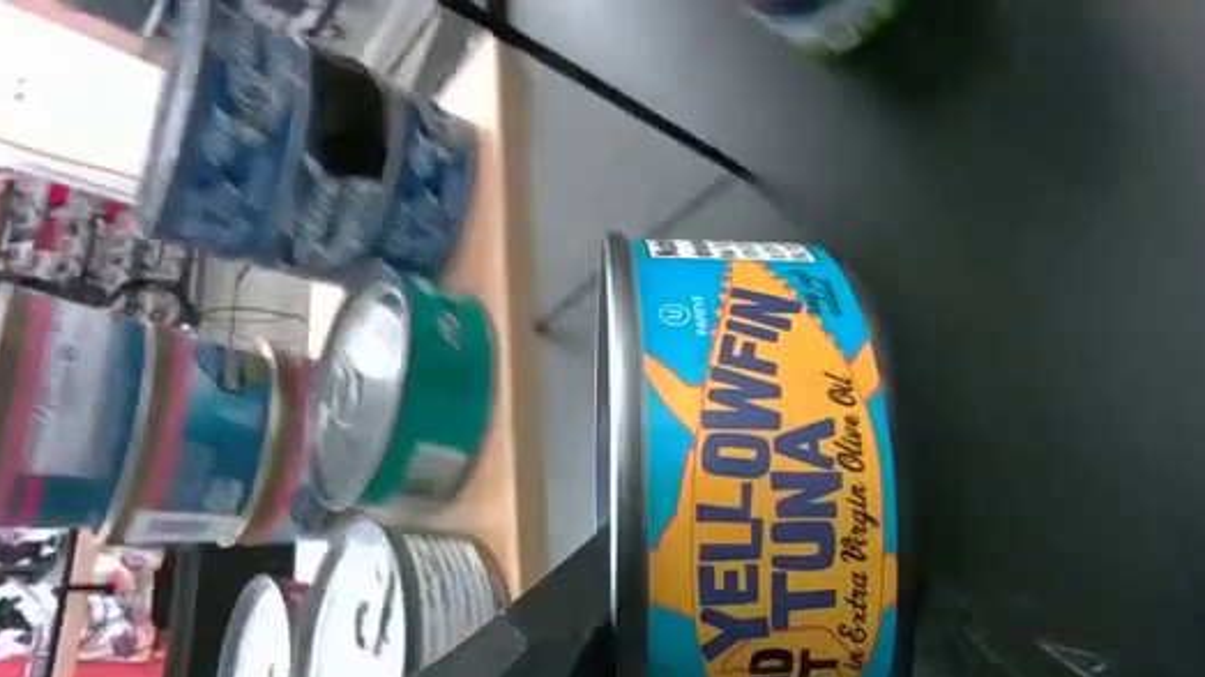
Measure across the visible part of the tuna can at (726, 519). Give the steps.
True size ≈ 3.1 cm
Edges: (612, 526), (895, 509)
Apparent size = √((895 − 612)² + (526 − 509)²) = 284 px
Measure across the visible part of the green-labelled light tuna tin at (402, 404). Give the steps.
True size ≈ 7.5 cm
Edges: (395, 507), (412, 280)
Apparent size = √((412 − 395)² + (507 − 280)²) = 228 px
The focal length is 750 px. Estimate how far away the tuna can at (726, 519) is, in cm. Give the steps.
Distance = focal length × true size / apparent size = 750 × 3.1 / 284 = 8.2 cm
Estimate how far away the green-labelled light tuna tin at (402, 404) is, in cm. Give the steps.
Distance = focal length × true size / apparent size = 750 × 7.5 / 228 = 24.7 cm
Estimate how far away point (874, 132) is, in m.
0.339
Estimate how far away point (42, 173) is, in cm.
441.8
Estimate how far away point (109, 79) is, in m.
4.423
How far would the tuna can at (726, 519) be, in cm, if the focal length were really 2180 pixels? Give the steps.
Distance = focal length × true size / apparent size = 2180 × 3.1 / 284 = 23.8 cm
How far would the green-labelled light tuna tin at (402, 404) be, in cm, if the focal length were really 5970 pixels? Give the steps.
Distance = focal length × true size / apparent size = 5970 × 7.5 / 228 = 196.4 cm
